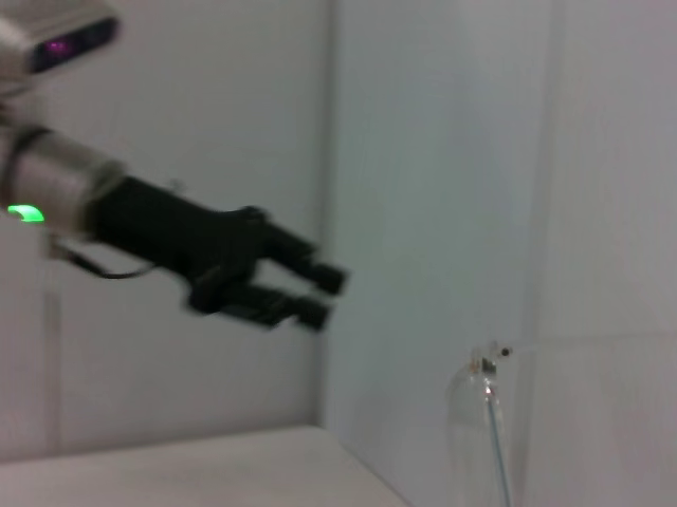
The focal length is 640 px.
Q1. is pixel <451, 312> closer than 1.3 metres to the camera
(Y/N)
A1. Y.

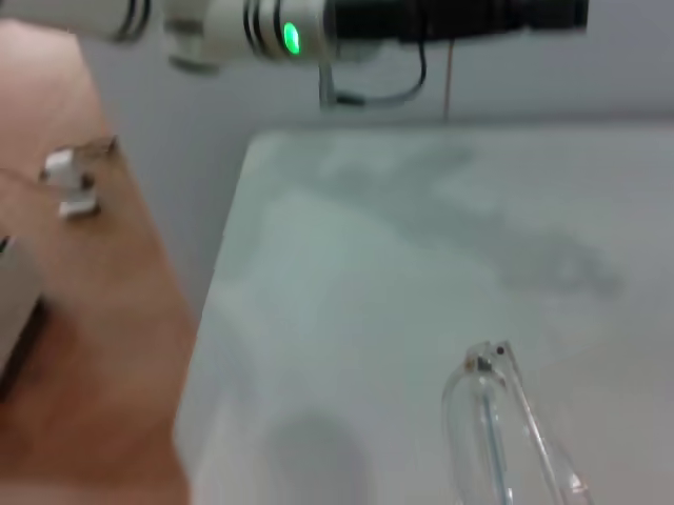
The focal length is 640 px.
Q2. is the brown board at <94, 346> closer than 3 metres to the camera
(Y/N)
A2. Y.

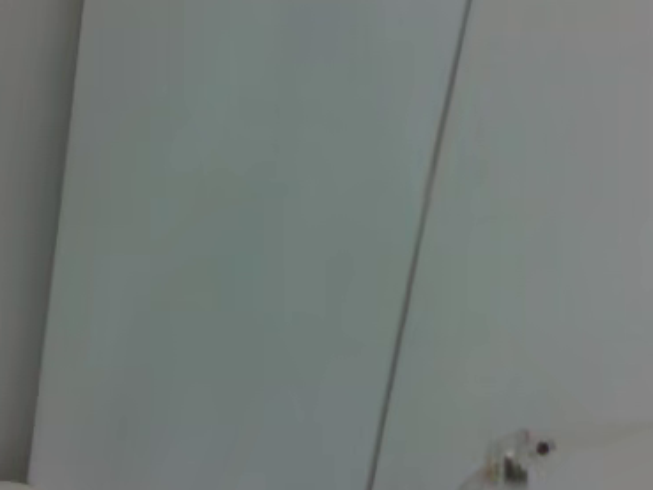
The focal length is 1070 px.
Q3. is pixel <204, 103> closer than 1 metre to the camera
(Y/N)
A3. Y.

